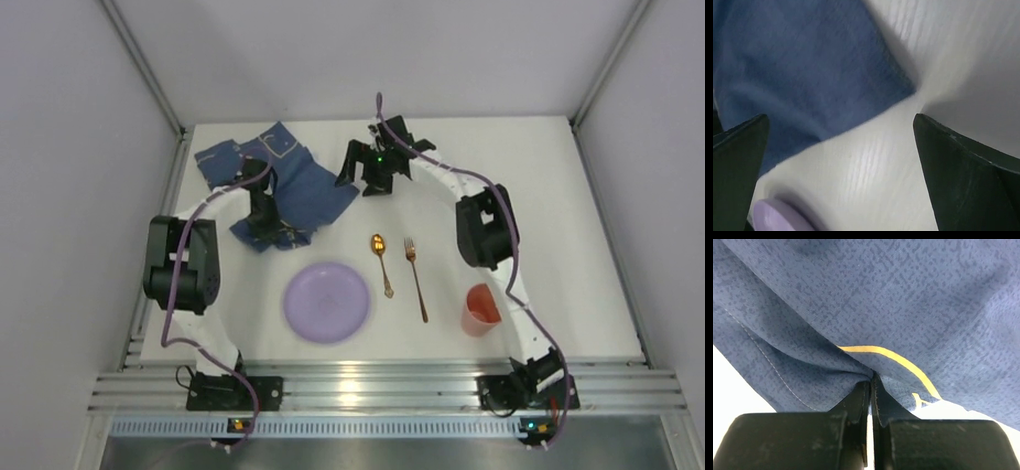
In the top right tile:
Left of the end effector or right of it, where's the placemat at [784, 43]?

left

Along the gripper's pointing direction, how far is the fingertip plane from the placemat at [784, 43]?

78 mm

